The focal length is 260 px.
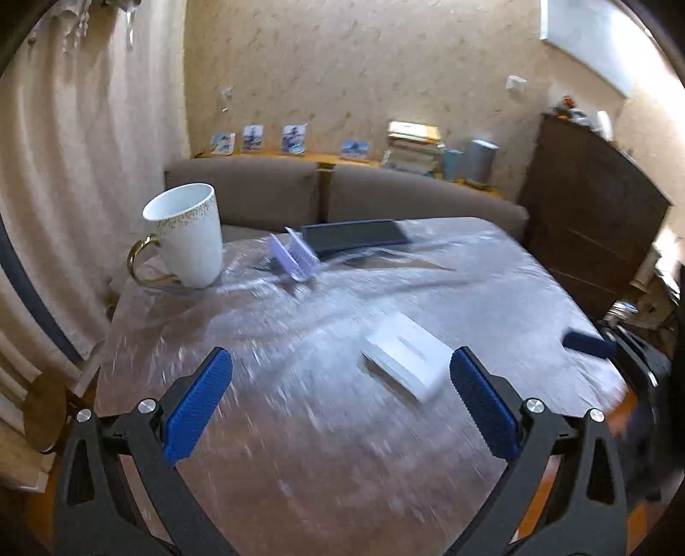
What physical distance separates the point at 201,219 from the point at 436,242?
1.159 feet

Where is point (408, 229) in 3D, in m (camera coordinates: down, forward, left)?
(-0.089, 0.449, -0.122)

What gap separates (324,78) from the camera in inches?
41.24

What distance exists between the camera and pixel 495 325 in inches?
11.29

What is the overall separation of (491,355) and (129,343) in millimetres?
429

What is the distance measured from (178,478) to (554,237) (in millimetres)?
1292

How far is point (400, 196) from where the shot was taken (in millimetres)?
1073

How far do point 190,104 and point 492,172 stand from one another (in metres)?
1.85

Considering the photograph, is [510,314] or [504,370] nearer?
[504,370]

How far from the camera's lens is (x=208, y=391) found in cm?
8.5

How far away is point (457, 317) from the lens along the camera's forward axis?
0.985 feet

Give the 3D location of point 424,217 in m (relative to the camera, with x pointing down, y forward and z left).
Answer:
(-0.269, 1.090, -0.374)

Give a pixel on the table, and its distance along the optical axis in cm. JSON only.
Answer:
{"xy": [300, 428], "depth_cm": 20.3}

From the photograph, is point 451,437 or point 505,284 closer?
point 451,437

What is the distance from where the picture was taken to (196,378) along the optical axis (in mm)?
81

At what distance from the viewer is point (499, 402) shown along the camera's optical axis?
0.221 ft

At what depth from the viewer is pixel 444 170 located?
1.17 metres

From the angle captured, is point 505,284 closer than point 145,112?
Yes
